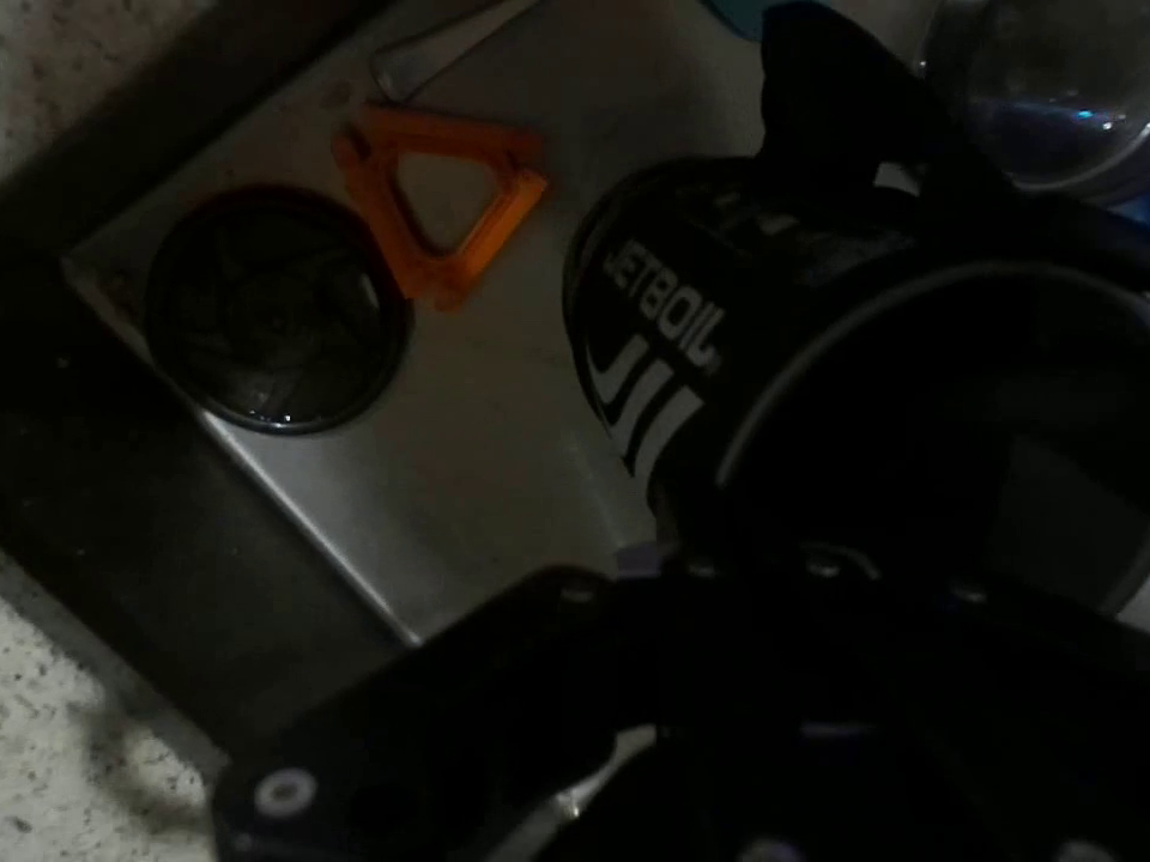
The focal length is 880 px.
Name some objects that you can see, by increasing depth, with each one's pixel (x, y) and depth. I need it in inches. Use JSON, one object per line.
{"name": "metal utensil", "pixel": [400, 70], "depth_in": 13.8}
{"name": "orange plastic triangle", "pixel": [367, 157], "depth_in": 14.1}
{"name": "black round lid", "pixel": [277, 310], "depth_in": 15.0}

